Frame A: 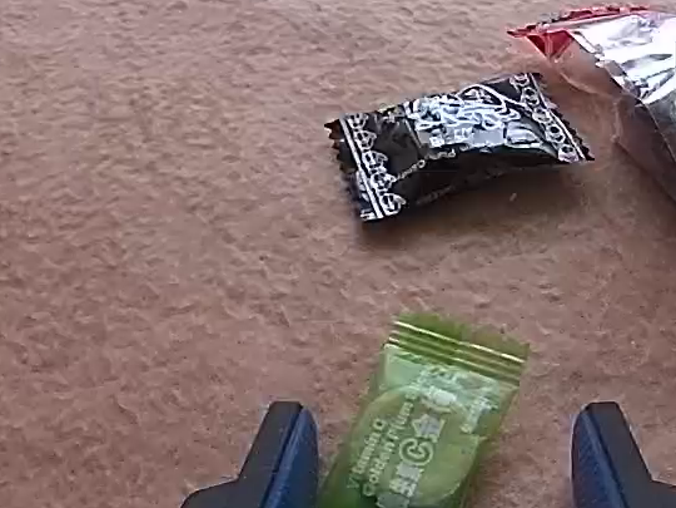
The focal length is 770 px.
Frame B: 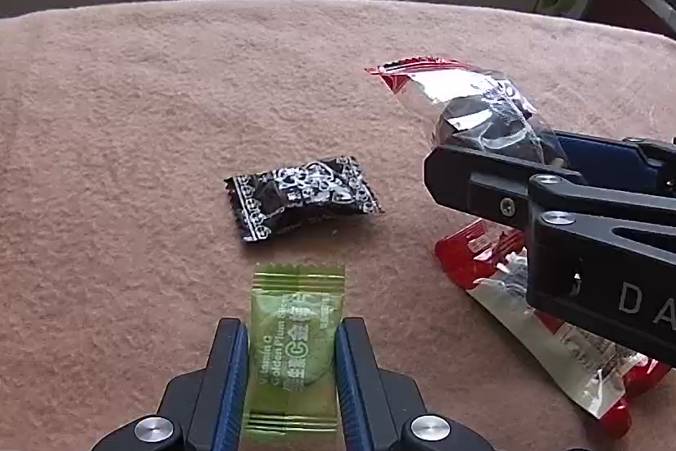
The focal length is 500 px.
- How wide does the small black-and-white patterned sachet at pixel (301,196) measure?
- Roughly 0.9 in
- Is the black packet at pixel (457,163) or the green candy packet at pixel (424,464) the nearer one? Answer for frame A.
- The green candy packet
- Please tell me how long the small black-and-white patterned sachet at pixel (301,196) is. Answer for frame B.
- Roughly 2.0 in
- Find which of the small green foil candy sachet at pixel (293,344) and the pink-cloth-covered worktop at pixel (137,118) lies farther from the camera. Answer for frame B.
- The pink-cloth-covered worktop
